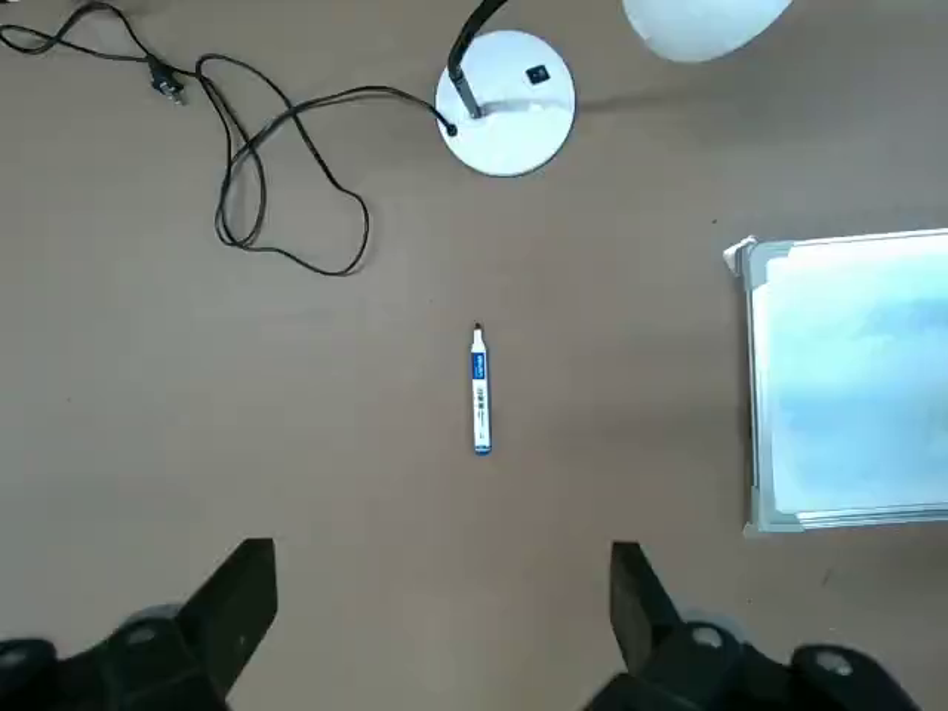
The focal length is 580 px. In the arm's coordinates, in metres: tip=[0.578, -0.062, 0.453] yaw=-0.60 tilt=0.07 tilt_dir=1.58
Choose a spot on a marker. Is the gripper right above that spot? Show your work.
Marker: pixel (479, 387)
Spot straight below the gripper: (493, 381)
Gap right in the picture ~ -0.014 m
Gap up in the picture ~ -0.006 m
Picture right, in the arm's axes = (cos(yaw), sin(yaw)) = (cos(-0.60), sin(-0.60)) = (0.825, -0.565)
Picture up, in the arm's axes = (-sin(yaw), cos(yaw)) = (0.565, 0.825)
Move = gap right * picture right + gap up * picture up = -0.014 * (0.825, -0.565) + (-0.006) * (0.565, 0.825) = (-0.015, 0.003) m
Target = tip + move = (0.578, -0.062) + (-0.015, 0.003) = (0.563, -0.059) m
Distance to move = sqrt((-0.015)**2 + 0.003**2) = 0.015 m
Lined up (within 0.02 m)? 0.015 < 0.02, so yes
